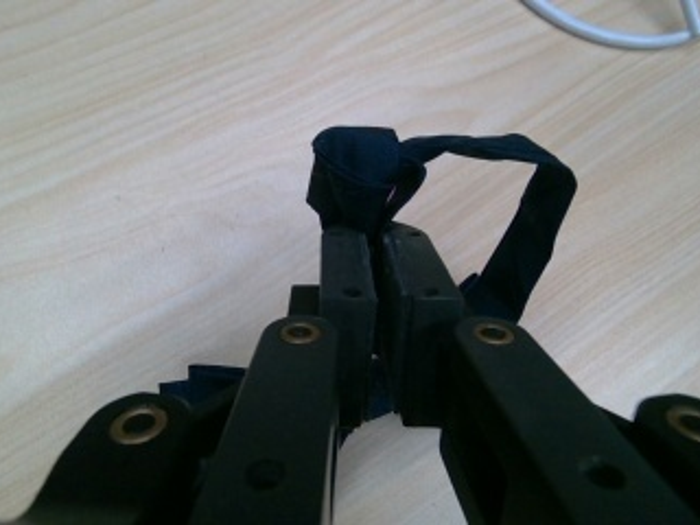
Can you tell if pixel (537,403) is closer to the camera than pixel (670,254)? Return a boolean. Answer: True
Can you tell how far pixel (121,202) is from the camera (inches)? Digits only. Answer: 6.9
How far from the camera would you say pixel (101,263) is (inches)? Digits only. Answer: 6.6
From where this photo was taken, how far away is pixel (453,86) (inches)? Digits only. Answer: 8.3
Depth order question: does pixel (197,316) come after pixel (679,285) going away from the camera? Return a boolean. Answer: False
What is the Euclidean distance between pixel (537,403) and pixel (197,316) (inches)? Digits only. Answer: 5.2
